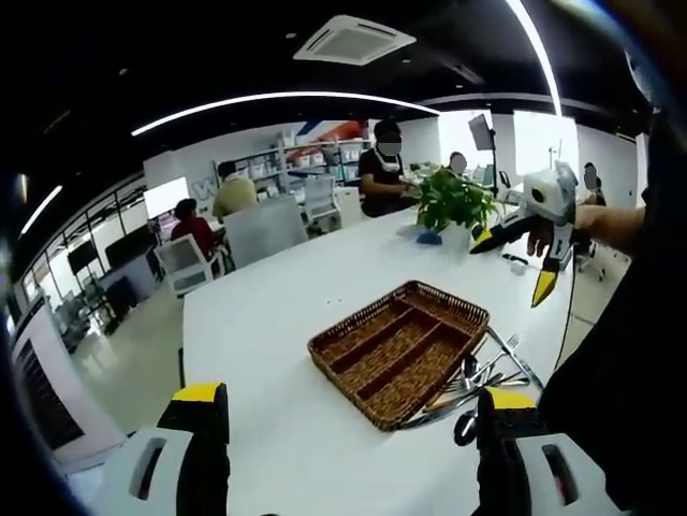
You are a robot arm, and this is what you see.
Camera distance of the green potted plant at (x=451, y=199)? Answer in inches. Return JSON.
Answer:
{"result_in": 30.6}
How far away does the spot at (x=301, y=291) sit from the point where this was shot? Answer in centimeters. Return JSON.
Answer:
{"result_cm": 68.1}
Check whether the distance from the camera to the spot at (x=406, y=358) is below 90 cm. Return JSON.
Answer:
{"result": true}
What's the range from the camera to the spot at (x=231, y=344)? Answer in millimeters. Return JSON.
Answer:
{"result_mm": 491}
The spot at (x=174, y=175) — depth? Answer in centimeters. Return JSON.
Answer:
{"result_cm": 300.3}
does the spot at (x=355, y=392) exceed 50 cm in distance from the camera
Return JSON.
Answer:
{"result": false}
